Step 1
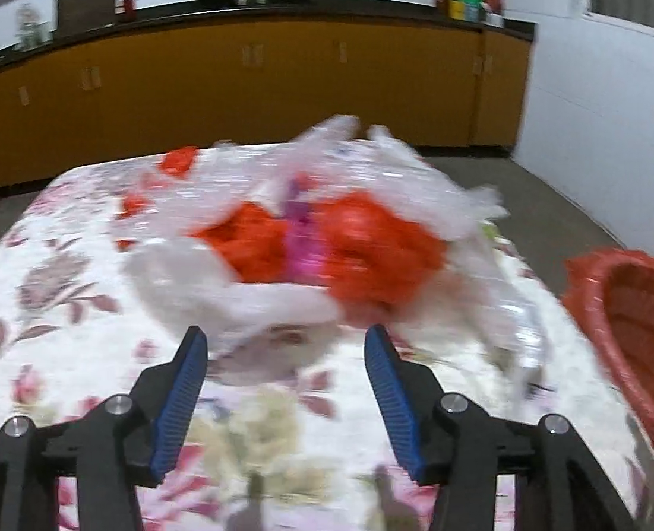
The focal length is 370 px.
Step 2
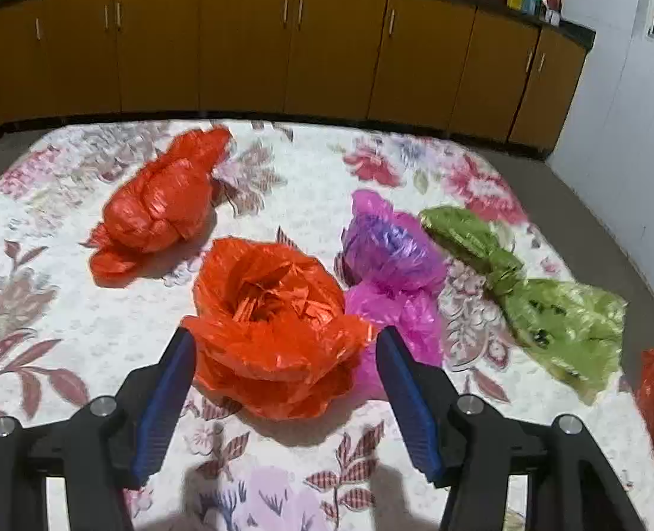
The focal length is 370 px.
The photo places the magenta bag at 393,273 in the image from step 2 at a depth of 19.5 cm.
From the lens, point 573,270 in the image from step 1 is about 33.9 cm away.
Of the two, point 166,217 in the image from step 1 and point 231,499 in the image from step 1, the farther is point 166,217 in the image from step 1.
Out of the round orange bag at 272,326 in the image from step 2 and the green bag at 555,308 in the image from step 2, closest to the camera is the round orange bag.
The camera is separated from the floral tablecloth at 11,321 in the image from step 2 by 15.9 cm.
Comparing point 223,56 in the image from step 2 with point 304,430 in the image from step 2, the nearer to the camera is point 304,430 in the image from step 2.
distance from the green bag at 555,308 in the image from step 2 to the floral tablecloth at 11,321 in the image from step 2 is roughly 36.4 cm
